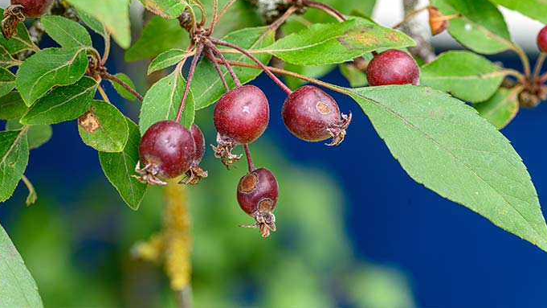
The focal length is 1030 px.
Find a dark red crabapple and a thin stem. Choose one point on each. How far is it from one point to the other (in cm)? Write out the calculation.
Dark red crabapple: at (239, 120), depth: about 26.2 cm
Thin stem: at (255, 61), depth: about 28.1 cm
Difference in the image plane: about 1.6 cm
Depth difference = 28.1 - 26.2 = 1.9 cm
Total distance = sqrt(difference in the image plane^2 + depth difference^2) = sqrt(1.6^2 + 1.9^2) = 2.5 cm
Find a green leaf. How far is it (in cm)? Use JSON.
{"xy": [456, 156], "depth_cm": 27.4}
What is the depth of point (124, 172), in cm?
29.3
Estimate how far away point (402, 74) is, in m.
0.288
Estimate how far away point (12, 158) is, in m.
0.294
